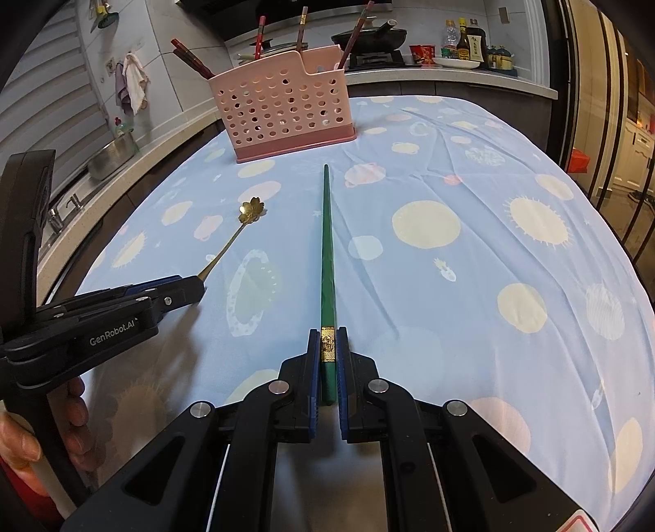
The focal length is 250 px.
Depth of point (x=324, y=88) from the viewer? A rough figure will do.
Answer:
10 inches
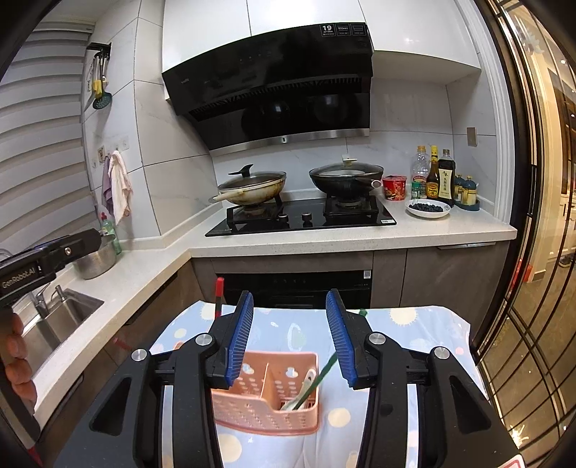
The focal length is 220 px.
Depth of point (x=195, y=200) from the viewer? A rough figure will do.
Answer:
43 inches
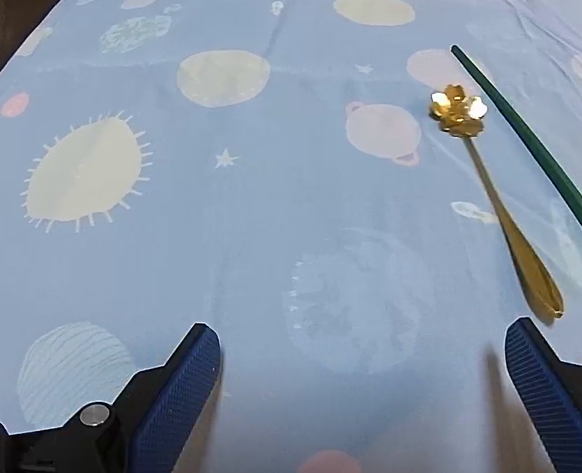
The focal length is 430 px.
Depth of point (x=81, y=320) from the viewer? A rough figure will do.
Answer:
6 inches
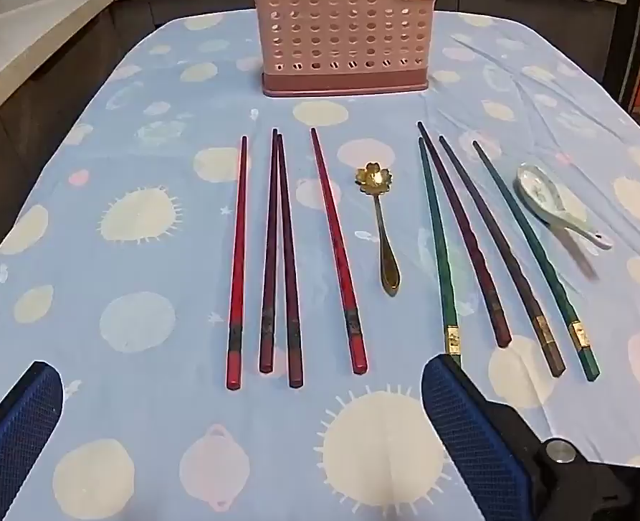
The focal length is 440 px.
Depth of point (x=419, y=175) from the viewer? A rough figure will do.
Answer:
14 inches
